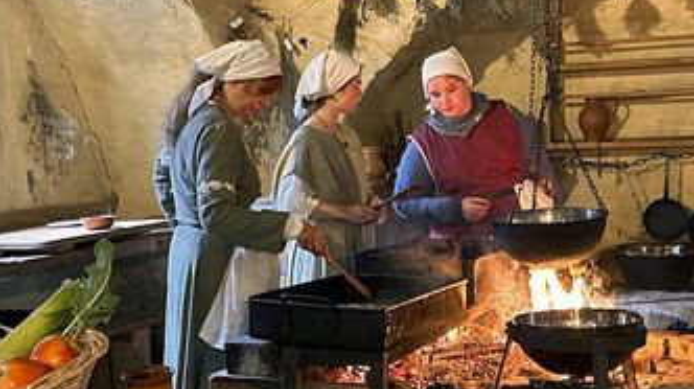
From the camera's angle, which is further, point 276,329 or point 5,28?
point 5,28

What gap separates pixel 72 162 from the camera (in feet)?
24.1

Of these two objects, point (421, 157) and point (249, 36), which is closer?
point (421, 157)

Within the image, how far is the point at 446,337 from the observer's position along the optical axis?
397 centimetres

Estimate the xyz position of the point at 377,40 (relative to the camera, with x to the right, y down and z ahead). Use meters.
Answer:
(0.18, -0.92, 6.48)

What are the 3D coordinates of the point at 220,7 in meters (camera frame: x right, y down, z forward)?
(-0.76, -1.12, 6.47)

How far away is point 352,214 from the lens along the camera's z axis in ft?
14.5

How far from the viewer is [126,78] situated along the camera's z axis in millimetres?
7118

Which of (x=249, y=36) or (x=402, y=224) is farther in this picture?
(x=249, y=36)

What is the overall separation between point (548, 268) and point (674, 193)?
3.76 m

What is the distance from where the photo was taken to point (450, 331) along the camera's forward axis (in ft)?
12.4

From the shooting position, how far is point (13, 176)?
22.9 feet

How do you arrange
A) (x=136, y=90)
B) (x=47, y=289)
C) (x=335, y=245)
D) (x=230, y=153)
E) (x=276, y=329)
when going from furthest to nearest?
(x=136, y=90)
(x=47, y=289)
(x=335, y=245)
(x=230, y=153)
(x=276, y=329)

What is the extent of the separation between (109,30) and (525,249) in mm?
4078

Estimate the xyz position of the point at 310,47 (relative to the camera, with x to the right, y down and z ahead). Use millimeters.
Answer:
(-226, -893, 6545)

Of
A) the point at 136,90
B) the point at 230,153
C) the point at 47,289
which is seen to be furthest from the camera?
the point at 136,90

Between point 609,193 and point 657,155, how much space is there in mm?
440

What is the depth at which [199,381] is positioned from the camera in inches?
168

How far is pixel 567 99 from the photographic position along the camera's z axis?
7.51m

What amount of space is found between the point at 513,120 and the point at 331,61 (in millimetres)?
1068

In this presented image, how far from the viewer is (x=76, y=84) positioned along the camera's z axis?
738 centimetres

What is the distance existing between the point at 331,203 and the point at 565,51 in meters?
3.62

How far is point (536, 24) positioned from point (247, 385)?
13.0ft
